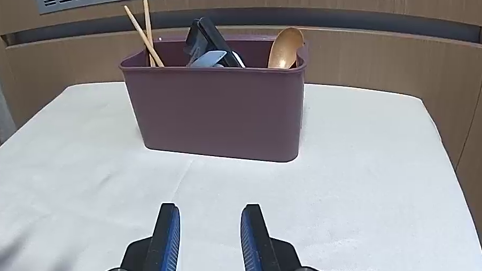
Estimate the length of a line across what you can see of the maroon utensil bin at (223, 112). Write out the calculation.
Physical size ≈ 18.0 cm
Edge pixels: (126, 87), (302, 102)
Size in pixels = √((302 - 126)² + (102 - 87)²) = 177 px
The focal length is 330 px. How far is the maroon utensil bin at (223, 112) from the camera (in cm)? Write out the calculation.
Depth = focal length · physical size / size in pixels = 330 · 18.0 / 177 = 33.6 cm
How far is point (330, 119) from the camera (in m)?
0.39
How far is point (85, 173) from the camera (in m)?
0.36
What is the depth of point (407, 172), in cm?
29.2
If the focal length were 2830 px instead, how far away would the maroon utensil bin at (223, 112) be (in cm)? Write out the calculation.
Depth = focal length · physical size / size in pixels = 2830 · 18.0 / 177 = 287.8 cm
